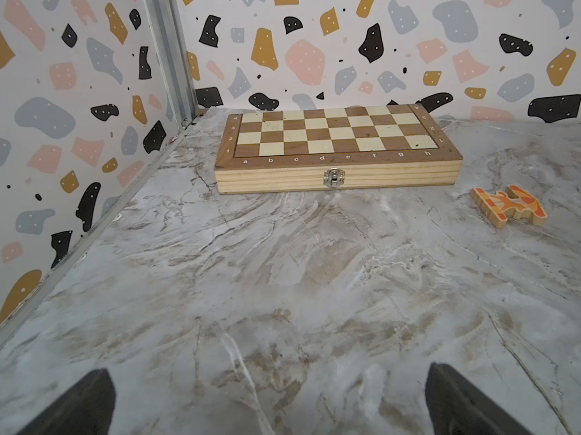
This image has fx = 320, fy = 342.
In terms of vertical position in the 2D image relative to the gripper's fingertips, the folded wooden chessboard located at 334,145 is further up.
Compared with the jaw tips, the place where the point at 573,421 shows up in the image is lower.
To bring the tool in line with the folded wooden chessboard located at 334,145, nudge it right.
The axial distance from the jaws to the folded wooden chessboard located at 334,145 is 26.1cm.
